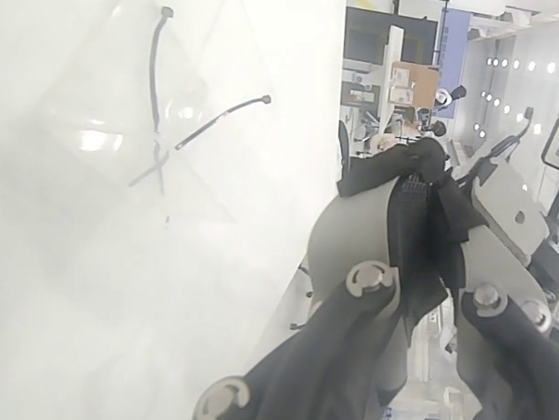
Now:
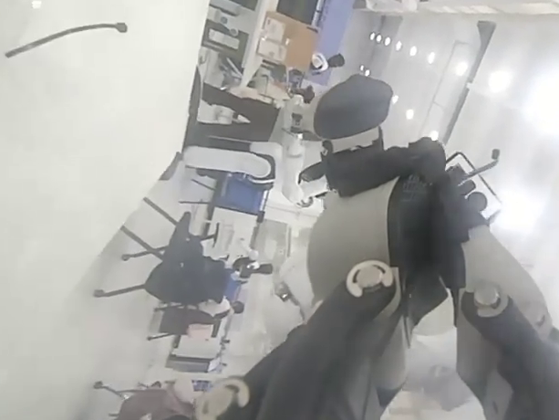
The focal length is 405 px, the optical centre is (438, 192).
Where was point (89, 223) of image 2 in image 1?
[267, 273]
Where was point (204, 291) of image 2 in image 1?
hidden
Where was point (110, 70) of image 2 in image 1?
[268, 139]
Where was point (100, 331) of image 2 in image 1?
hidden
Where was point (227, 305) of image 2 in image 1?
hidden
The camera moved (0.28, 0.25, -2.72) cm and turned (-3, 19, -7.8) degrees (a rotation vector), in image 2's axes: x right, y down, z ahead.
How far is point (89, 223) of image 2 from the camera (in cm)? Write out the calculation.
Match in image 1: (267, 273)
Lens distortion: small
Corrected for the turn = (267, 273) rotated by (3, -19, 7.8) degrees = (66, 228)
Shift in x = 66 - 89 = -23 px
Pixels from centre = 66 - 438 = -372 px
Depth = (focal length · move right - pixels from centre · move ahead) / shift = (405 · 0.28 - (-372) · (-2.72)) / (-23) = (113.4 - 1011.84) / (-23) = -898.44 / (-23) = 39.1 cm
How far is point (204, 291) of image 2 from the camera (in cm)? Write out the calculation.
Match in image 1: hidden, so can't triangulate
Estimated depth ≈ 349.0 cm
